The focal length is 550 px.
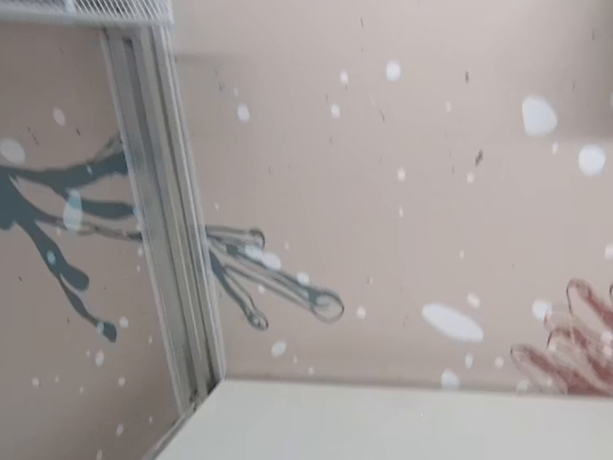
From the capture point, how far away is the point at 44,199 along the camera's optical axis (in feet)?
1.56

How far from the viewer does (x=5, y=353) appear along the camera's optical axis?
0.44 metres

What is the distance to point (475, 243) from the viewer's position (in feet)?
1.69

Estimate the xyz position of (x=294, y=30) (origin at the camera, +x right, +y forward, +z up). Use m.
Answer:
(-0.005, 0.522, 0.162)

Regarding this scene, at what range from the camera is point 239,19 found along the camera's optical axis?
535 millimetres

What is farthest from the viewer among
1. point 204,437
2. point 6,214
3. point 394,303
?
point 394,303

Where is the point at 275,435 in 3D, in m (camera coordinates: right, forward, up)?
(-0.024, 0.488, -0.169)

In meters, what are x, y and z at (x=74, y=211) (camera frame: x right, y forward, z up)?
(-0.178, 0.501, 0.010)

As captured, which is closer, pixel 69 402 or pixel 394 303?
pixel 69 402

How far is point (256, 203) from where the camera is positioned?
0.58m

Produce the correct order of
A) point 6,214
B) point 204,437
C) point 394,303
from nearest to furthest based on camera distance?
point 6,214 < point 204,437 < point 394,303

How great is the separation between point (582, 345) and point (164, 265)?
0.42 metres

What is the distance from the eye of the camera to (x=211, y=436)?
0.50 meters

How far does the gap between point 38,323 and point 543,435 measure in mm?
405

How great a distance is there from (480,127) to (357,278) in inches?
7.24

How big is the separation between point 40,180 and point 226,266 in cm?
18.7

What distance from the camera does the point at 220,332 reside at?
623mm

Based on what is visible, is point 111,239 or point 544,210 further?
point 111,239

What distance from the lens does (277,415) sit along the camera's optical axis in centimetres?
51.6

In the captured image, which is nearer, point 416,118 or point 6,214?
point 6,214

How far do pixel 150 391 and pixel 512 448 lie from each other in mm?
355

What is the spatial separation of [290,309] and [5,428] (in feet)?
0.84

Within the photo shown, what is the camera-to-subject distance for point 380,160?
0.53m
